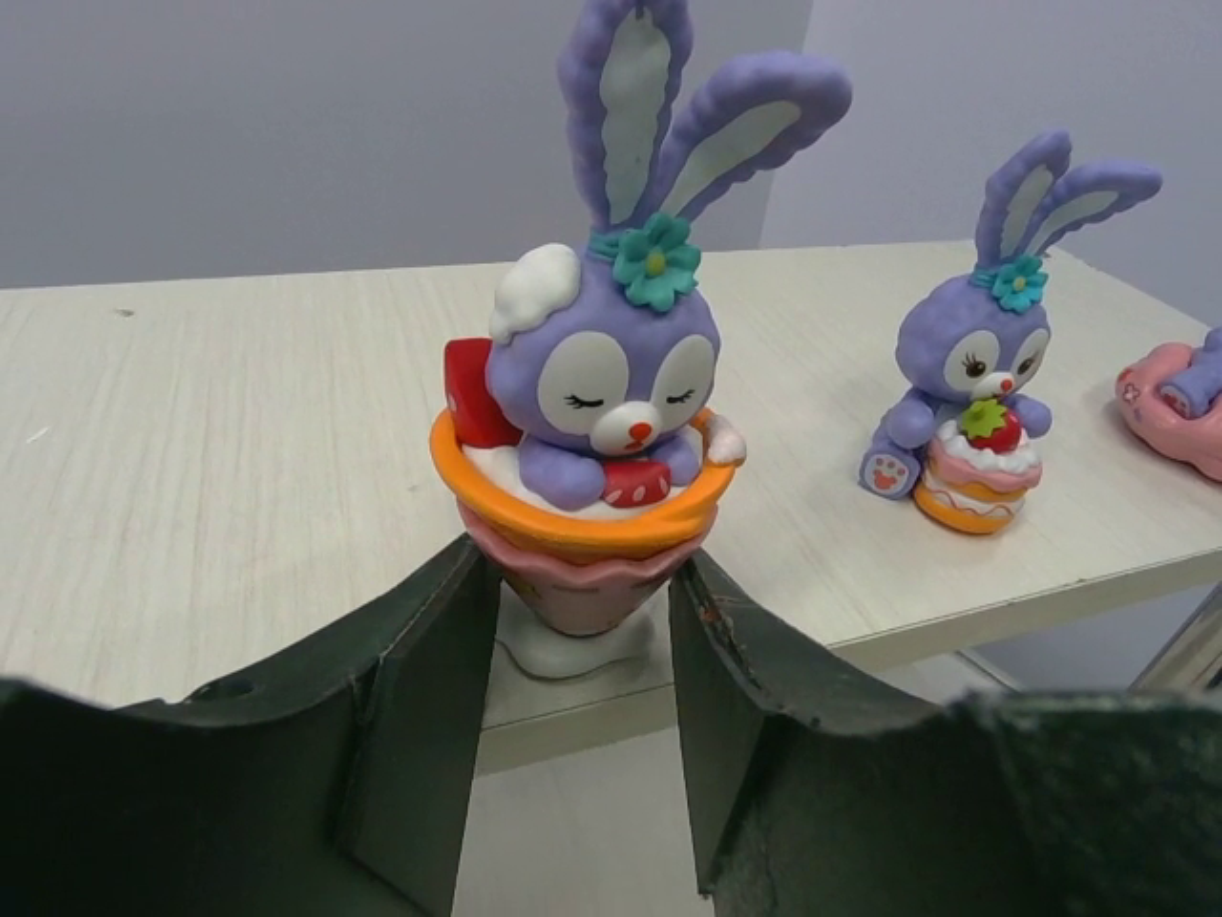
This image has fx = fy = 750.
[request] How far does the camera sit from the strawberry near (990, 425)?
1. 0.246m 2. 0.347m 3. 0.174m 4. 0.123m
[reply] 3
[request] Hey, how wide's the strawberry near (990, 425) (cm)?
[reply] 1.3cm
